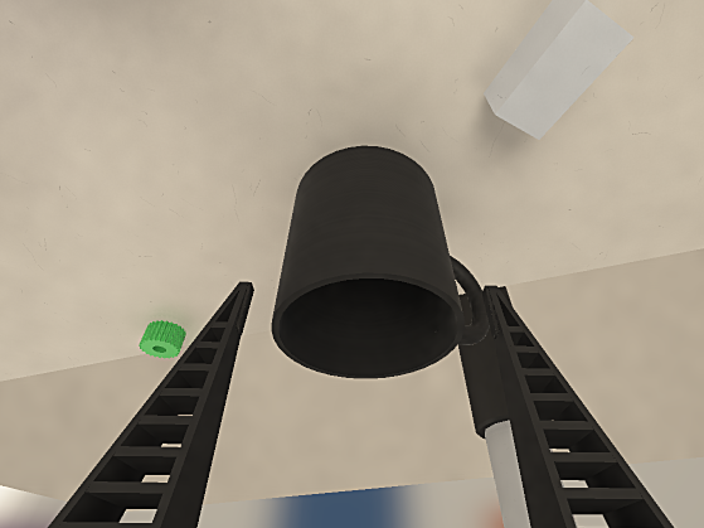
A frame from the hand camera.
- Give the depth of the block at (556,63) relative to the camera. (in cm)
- 14.2 centimeters
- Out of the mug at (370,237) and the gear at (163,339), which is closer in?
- the mug
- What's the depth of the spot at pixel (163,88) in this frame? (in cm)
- 17.6 centimeters
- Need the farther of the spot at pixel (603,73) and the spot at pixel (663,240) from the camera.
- the spot at pixel (663,240)
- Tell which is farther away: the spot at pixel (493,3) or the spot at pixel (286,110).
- the spot at pixel (286,110)
